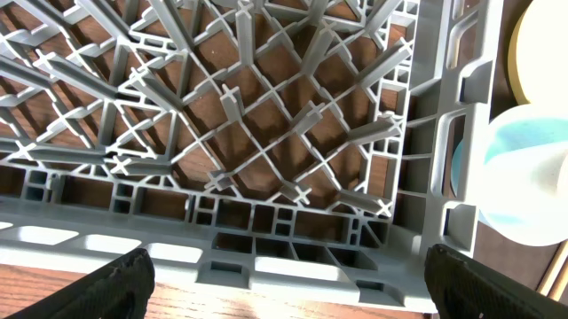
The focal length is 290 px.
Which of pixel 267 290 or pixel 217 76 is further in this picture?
pixel 217 76

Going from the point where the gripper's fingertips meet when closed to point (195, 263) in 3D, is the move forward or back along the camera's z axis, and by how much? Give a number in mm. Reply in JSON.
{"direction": "forward", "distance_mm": 77}

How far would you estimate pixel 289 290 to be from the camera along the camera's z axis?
0.167 meters

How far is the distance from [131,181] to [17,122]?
0.106 metres

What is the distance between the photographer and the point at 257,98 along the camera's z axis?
264mm

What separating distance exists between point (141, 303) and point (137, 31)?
9.30 inches

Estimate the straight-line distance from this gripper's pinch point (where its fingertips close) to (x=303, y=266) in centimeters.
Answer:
11.1

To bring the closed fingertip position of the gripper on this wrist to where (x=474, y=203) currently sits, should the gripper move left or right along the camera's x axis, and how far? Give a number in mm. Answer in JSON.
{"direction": "right", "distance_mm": 121}

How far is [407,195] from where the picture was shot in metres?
0.252

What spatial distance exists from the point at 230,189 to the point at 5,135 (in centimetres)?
19.0

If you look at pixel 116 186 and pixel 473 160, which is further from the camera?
pixel 116 186

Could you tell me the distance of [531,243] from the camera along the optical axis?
9.62 inches

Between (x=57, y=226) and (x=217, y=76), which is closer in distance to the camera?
(x=57, y=226)

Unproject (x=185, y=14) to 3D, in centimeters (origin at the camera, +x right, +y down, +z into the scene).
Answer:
(-9.1, -13.1, 25.7)

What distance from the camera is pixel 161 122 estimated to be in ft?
0.834

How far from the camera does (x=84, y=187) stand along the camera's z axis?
24.4cm

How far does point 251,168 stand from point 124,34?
0.155m

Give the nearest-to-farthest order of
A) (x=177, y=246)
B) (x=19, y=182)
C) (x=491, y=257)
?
(x=177, y=246)
(x=19, y=182)
(x=491, y=257)

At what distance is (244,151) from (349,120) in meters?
0.102

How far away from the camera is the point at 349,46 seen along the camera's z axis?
27.5 centimetres

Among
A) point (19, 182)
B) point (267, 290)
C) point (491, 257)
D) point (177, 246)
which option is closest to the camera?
point (267, 290)

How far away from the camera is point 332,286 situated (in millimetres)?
173

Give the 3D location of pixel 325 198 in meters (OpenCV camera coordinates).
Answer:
(0.036, 0.035, 0.267)

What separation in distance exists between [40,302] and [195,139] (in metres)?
0.201

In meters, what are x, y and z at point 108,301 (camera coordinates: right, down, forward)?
(-0.048, 0.039, 0.077)

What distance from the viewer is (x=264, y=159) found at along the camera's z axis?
263mm

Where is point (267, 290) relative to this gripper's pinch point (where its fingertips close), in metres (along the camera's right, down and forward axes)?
(-0.010, 0.041, 0.070)
